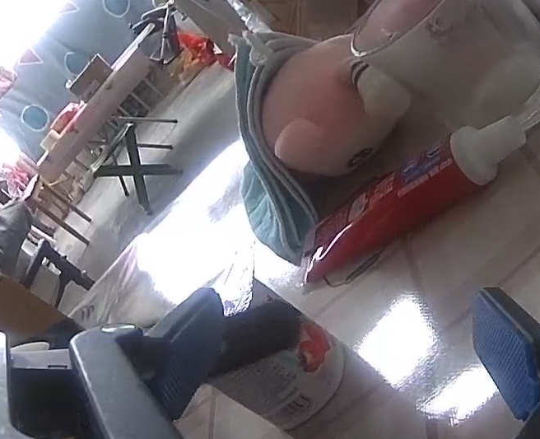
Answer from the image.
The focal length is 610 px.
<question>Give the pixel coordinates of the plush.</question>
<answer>330,102</answer>
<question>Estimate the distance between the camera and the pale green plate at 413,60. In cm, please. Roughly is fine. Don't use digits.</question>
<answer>no pale green plate in view</answer>
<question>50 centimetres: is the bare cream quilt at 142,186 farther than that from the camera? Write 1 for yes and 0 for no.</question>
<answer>not in this picture</answer>
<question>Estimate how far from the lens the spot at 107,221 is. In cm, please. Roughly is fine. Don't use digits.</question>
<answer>two hundred ninety centimetres</answer>
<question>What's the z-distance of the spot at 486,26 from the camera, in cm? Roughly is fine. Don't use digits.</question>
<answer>twenty-three centimetres</answer>
